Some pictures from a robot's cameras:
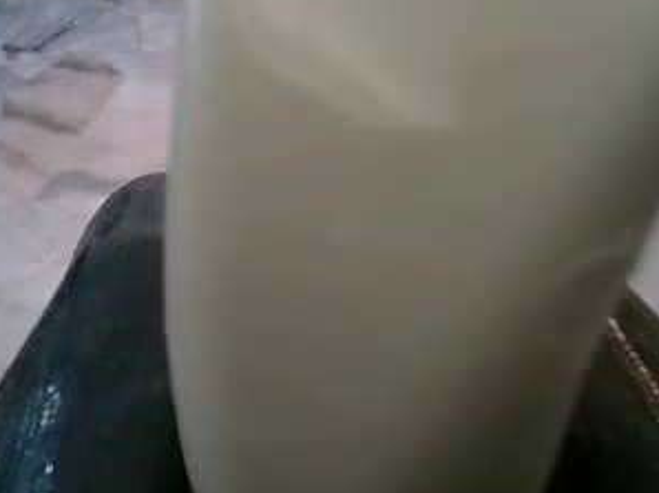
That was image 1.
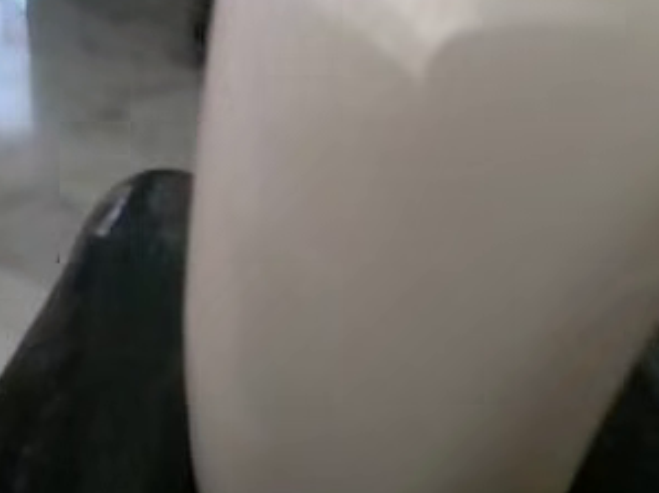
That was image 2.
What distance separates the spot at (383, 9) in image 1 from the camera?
6.7cm.
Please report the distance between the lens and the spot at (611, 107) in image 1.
7.0cm.
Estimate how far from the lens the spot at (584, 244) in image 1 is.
7.6cm.
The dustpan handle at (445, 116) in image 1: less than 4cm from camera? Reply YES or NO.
NO.
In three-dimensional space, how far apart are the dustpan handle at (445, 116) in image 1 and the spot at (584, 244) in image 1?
1.6cm.
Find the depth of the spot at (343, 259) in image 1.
7.6cm.
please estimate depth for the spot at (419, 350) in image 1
7.9cm.
